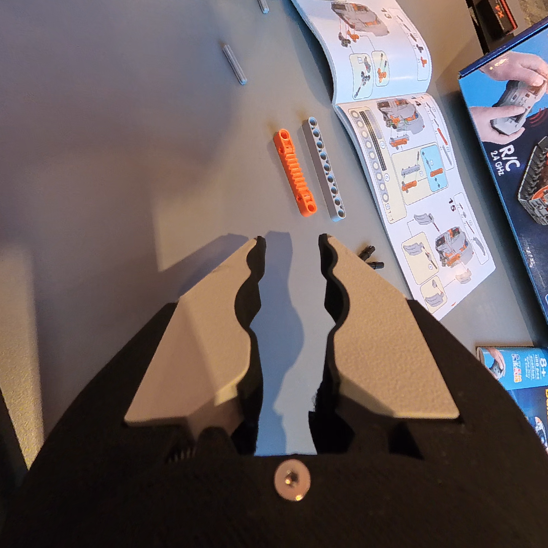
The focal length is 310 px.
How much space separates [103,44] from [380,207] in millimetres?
189

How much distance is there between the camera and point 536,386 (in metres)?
0.280

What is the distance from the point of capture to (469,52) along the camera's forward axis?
33.2cm

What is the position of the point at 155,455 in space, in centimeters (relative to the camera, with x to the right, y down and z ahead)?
(-2.2, 3.4, 6.0)

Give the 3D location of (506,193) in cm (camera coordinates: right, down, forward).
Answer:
(21.9, -7.5, 26.9)

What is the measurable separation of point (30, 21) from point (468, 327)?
1.121 feet

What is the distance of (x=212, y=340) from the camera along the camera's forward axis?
0.083 m

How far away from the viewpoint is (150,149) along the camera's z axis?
16.1 centimetres

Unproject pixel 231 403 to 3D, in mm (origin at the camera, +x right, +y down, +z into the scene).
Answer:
(-9, 29, 70)

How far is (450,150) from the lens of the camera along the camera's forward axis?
274mm

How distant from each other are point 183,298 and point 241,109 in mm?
141

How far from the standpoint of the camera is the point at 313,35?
0.738 ft

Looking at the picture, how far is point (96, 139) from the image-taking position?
0.494ft

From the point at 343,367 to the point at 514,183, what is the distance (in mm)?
299

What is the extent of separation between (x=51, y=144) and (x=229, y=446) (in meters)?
0.152

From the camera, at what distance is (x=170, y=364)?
7.8 cm

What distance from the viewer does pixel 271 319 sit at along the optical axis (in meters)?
0.177

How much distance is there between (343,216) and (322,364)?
0.097m
